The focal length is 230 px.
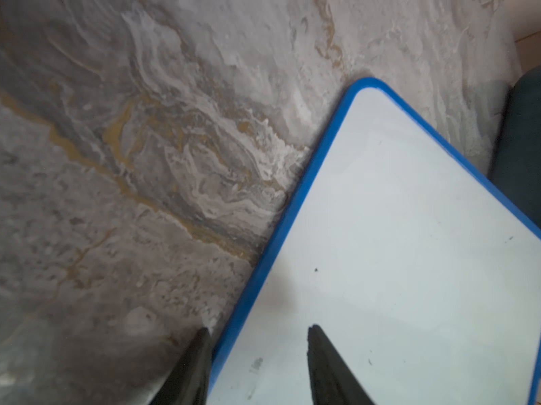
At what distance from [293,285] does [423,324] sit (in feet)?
0.353

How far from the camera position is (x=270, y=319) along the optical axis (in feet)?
0.335

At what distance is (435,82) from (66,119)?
0.755ft

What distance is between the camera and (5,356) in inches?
2.34

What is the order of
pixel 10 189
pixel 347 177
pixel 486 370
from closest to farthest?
pixel 10 189 → pixel 347 177 → pixel 486 370

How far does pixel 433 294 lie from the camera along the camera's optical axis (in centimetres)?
16.1

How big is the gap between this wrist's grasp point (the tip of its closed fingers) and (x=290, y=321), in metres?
0.019

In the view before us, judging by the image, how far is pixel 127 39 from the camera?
7.4 centimetres

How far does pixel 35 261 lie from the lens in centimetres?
6.3

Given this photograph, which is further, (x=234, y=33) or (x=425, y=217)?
(x=425, y=217)

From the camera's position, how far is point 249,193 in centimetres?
10.0

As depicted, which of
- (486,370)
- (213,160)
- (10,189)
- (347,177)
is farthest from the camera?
(486,370)

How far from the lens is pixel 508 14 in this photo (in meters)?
0.258

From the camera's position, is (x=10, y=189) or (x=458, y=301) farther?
(x=458, y=301)

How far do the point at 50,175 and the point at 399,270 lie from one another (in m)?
0.175

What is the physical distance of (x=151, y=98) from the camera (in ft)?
0.257

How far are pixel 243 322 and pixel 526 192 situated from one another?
11.62 inches

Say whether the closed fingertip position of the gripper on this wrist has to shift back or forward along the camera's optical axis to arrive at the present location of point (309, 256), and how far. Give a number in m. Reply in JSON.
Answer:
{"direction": "forward", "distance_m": 0.020}

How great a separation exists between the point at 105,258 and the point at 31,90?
1.95 inches

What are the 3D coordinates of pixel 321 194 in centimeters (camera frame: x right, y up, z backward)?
(2.6, 0.4, -11.8)

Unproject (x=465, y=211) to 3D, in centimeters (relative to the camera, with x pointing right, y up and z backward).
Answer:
(14.9, -0.7, -18.1)

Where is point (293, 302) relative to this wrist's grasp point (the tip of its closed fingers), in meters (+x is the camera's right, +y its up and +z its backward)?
(0.015, 0.007, -0.015)

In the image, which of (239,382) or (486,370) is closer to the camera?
(239,382)

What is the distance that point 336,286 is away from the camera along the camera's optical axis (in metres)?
0.122

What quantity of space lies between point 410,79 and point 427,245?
108mm

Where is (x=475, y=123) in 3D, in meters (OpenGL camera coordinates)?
(0.198, 0.072, -0.230)

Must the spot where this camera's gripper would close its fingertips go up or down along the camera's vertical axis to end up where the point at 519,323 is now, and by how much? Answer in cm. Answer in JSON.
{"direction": "down", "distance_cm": 4.5}
